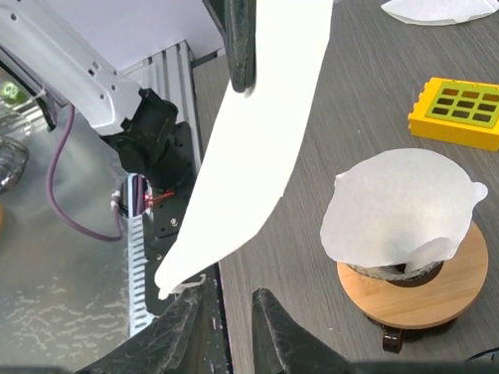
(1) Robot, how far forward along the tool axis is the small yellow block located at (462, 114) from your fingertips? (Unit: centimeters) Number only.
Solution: 32.9
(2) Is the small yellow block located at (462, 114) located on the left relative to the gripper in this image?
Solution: No.
